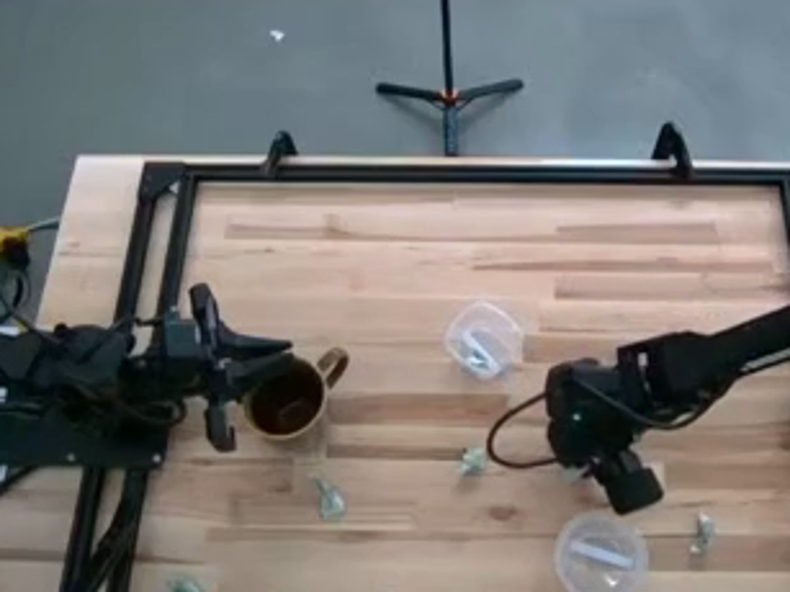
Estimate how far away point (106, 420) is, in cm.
91.0
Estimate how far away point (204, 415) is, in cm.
83.0
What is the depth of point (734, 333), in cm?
77.0
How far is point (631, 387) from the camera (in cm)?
83.4
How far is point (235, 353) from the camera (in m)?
0.91
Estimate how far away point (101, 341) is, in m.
0.78
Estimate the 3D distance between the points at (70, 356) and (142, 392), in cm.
9.2
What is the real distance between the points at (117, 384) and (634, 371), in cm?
51.8
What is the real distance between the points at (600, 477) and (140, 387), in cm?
51.7
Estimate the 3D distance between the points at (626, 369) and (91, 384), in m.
0.53
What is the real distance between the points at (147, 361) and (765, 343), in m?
0.61
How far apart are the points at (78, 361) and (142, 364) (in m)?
0.09
